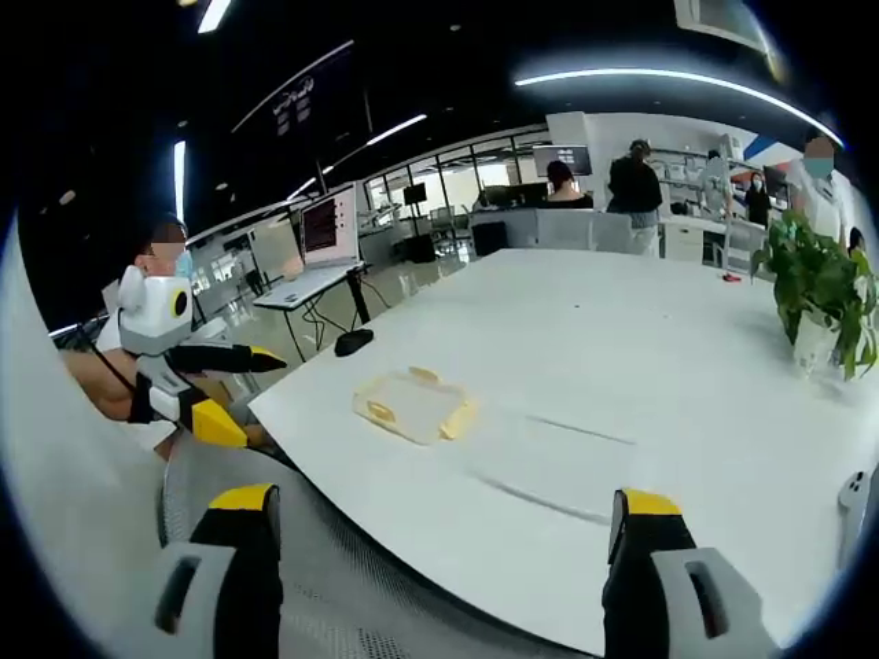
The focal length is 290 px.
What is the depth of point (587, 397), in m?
0.358
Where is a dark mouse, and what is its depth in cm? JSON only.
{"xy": [355, 339], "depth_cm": 63.8}
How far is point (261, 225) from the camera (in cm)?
470.2
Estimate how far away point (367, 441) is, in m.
0.376
